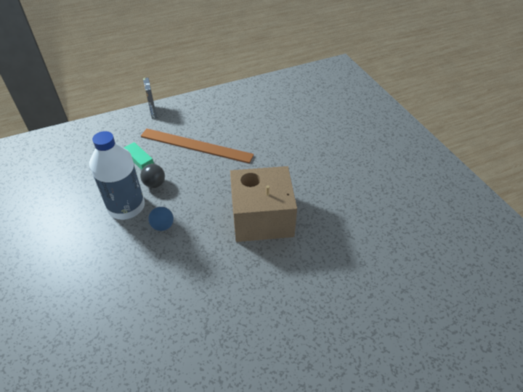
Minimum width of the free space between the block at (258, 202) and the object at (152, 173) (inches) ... 4.8 in
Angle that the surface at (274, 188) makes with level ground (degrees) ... 0°
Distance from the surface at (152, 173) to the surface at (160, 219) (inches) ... 4.0 in
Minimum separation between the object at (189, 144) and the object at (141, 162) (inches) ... 1.2 in
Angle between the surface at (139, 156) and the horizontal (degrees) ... 1°
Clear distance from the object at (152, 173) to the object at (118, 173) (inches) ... 0.4 in
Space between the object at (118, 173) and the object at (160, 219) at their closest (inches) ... 1.3 in
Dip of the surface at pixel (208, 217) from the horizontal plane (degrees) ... 0°
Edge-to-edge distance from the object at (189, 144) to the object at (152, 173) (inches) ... 3.4 in
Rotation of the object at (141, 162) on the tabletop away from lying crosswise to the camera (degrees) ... 47°
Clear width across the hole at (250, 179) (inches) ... 1.3 in
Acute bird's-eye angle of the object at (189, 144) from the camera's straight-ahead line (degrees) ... 71°
